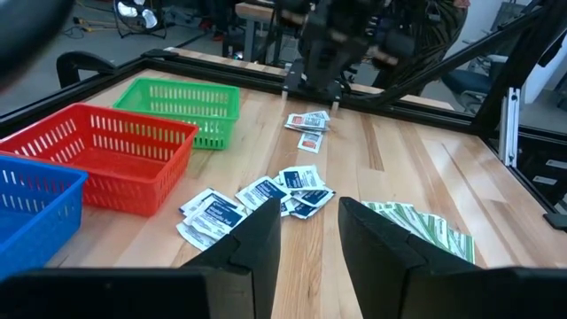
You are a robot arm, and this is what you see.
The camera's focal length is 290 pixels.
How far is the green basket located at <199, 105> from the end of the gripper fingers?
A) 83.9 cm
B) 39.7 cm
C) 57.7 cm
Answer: B
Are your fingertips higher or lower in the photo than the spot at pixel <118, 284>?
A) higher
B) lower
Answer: A
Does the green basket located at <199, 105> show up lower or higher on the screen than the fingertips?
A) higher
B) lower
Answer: A
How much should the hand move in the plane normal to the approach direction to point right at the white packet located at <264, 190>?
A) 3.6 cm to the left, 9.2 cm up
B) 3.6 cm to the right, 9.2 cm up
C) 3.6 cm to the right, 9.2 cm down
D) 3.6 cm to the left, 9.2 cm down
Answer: D
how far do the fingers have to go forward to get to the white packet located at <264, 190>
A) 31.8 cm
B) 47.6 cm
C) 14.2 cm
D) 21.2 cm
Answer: D
